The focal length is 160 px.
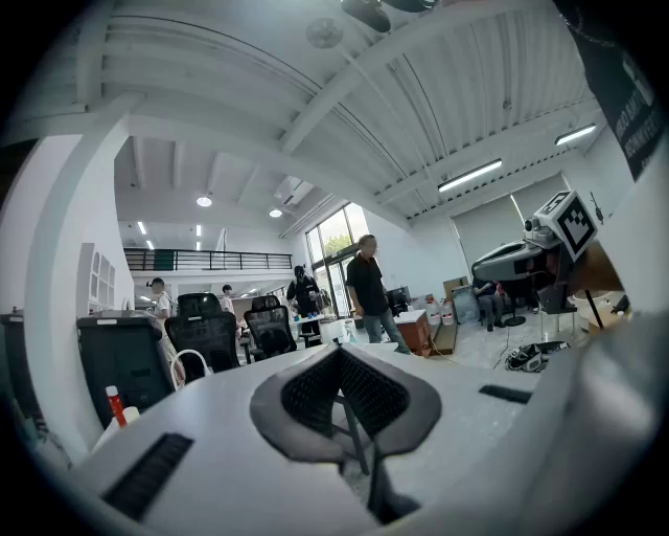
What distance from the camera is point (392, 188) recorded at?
2583 mm

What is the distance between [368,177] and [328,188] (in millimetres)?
783

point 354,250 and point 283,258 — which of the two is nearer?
point 354,250

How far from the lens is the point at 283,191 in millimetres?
5626

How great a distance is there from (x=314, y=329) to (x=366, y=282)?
1579 mm

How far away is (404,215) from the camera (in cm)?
402.3

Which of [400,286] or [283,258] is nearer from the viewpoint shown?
[400,286]

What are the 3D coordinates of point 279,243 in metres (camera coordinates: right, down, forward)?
(-2.938, -1.237, 8.043)

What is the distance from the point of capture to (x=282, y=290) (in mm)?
7731

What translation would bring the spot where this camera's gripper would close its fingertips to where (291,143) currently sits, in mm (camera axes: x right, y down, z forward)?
(-431, -1233, 1154)

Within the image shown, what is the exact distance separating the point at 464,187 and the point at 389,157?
2599 mm

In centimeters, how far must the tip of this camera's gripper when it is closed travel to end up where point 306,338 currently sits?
171.9

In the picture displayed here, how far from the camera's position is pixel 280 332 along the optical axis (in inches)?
67.99

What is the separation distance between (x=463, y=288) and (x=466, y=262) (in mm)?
860

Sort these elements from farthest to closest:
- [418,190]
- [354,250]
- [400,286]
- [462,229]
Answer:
[354,250] → [400,286] → [462,229] → [418,190]

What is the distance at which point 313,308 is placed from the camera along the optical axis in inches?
105.27

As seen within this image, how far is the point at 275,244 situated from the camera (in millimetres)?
7867

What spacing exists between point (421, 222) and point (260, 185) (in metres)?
6.061

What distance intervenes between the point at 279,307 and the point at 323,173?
1.721 metres

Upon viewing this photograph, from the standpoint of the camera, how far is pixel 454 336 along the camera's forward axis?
2313 millimetres

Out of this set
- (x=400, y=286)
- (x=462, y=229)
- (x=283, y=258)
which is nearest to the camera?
(x=462, y=229)

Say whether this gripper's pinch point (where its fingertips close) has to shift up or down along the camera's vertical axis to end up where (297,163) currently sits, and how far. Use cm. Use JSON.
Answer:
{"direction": "up", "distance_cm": 113.1}

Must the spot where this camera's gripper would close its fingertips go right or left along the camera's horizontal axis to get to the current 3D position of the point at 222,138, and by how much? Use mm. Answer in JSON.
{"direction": "left", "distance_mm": 942}

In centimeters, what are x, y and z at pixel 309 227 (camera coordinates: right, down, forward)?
(-123.0, -190.4, 750.5)

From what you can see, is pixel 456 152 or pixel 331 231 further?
pixel 331 231

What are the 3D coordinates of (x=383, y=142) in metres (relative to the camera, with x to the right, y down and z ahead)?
(0.601, -1.557, 1.643)

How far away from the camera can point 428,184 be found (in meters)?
2.697
